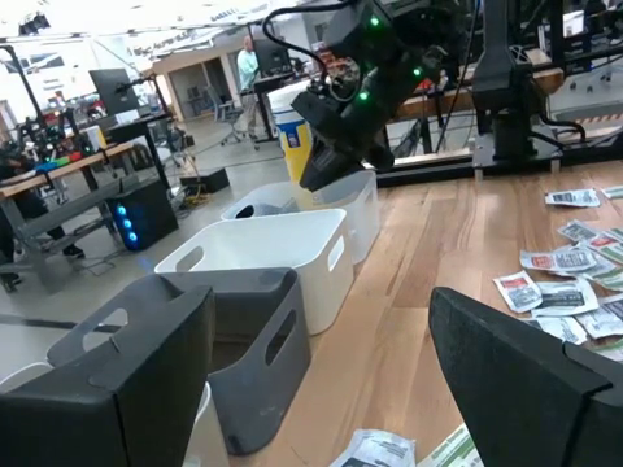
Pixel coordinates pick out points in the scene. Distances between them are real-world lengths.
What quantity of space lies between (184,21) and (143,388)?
19.715 ft

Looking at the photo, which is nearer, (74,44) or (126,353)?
(126,353)

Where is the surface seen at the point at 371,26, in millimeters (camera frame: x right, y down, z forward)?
(63, -217, 443)

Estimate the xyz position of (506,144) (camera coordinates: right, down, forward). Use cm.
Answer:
(31.4, -14.3, 68.8)

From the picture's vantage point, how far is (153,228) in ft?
11.426

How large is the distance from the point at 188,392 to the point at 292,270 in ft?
0.946

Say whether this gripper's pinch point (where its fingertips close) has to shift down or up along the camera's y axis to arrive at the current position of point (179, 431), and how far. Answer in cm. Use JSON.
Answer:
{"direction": "down", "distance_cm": 1.8}

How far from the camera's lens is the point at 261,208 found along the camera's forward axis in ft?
2.180

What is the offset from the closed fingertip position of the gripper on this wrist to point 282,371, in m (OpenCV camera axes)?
(-0.028, 0.086, 0.210)

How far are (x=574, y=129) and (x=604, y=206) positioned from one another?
269 millimetres

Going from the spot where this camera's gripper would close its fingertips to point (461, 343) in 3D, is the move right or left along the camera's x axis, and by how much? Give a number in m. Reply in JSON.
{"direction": "right", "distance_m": 0.027}

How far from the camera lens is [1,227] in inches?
120.76

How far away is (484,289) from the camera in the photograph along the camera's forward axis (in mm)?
417

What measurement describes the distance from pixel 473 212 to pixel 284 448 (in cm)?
42.2

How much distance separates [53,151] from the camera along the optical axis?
3.258 metres

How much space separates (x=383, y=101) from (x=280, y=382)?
0.335 m

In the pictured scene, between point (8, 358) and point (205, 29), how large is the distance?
176.35 inches

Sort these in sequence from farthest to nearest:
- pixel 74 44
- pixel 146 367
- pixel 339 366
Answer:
pixel 74 44, pixel 339 366, pixel 146 367

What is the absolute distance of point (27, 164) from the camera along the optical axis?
3.093 meters

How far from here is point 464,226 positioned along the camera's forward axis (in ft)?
1.836

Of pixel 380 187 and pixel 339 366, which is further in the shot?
pixel 380 187

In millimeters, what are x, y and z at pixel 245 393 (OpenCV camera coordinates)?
(-44, 107, 278)

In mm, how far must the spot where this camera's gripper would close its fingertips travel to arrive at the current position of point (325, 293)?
298

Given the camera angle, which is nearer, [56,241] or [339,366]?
[339,366]

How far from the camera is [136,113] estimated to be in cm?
350.5

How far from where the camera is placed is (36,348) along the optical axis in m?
2.295

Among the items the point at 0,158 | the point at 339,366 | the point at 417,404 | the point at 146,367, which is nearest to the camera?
the point at 146,367
